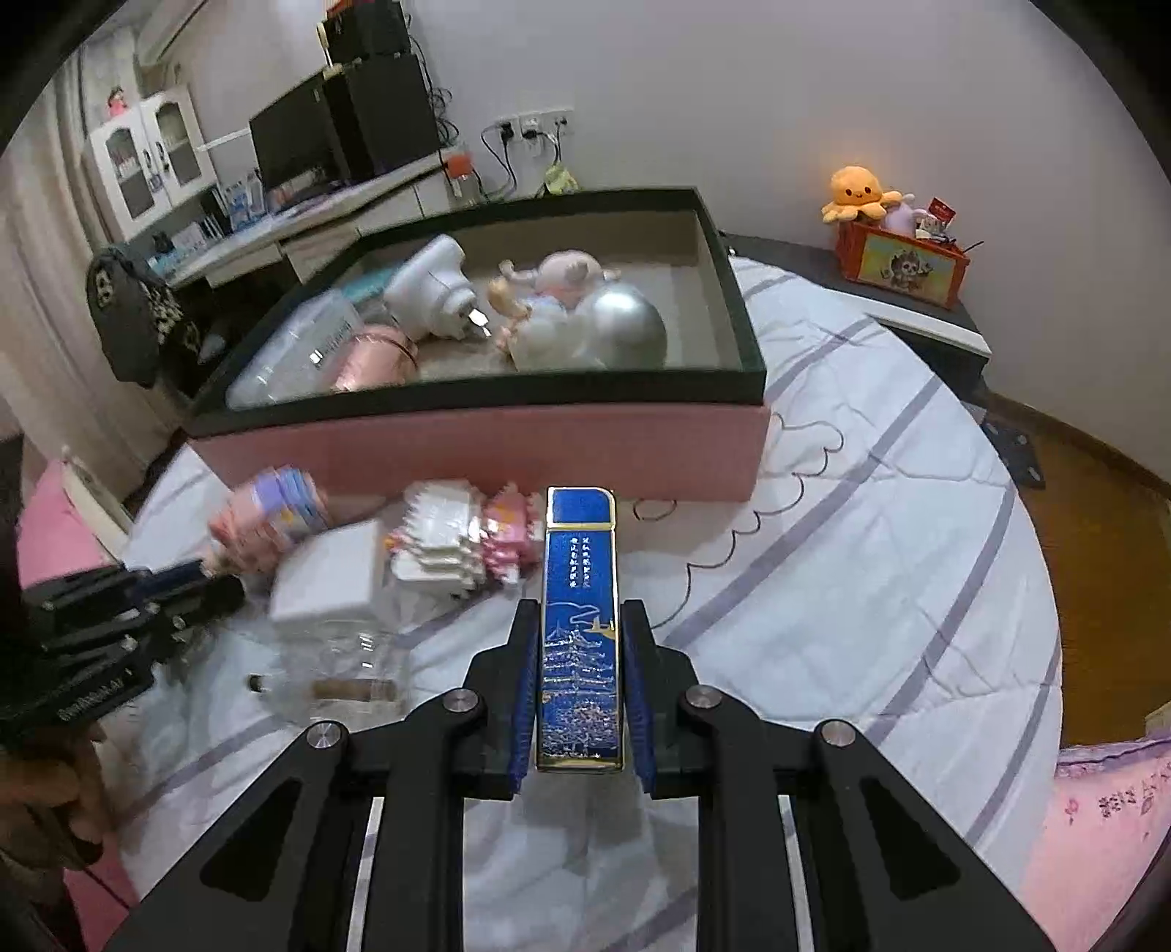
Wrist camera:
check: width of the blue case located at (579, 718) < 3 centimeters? yes
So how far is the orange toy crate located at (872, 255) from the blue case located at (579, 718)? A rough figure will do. about 116 centimeters
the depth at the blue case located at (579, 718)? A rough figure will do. about 9 centimeters
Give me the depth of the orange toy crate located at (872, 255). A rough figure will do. about 78 centimeters
